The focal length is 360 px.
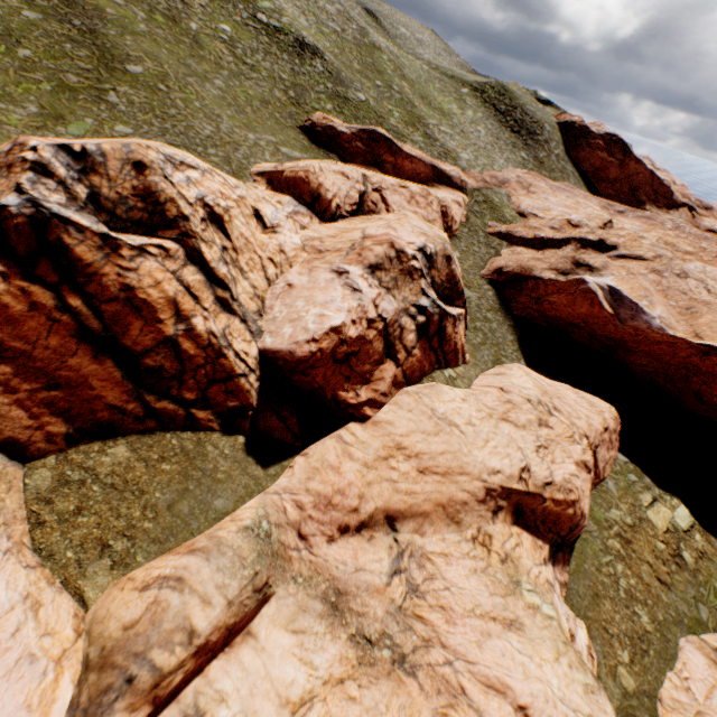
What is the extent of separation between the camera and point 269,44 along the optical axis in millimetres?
37250

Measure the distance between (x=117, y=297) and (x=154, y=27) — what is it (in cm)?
3181

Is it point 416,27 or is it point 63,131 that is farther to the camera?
point 416,27

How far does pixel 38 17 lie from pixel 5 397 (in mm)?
30326

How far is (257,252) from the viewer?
19625mm

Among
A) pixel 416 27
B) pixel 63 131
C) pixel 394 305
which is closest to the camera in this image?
pixel 394 305

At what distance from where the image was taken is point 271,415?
1738 centimetres

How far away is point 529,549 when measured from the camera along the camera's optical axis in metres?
17.2

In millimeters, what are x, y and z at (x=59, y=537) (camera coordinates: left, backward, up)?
(10300, -12367, -6164)

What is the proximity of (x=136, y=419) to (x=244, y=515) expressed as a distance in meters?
5.94

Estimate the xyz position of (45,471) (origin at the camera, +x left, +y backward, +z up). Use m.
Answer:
(11.48, -13.14, -4.13)

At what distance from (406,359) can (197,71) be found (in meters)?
30.8

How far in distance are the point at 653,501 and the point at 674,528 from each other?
1.94 meters

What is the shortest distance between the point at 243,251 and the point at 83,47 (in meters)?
22.5

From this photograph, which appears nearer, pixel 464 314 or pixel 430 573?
pixel 430 573

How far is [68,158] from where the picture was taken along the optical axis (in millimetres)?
14055

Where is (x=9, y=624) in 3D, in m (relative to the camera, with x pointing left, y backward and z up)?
(9.80, -10.07, -7.47)

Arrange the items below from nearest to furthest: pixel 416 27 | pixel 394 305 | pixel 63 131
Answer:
pixel 394 305, pixel 63 131, pixel 416 27

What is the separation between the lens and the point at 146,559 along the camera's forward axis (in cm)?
1288

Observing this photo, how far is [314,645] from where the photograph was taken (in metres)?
12.4

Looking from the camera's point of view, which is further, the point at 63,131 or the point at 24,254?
the point at 63,131

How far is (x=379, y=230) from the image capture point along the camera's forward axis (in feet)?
73.9

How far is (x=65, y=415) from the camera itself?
13.5 meters
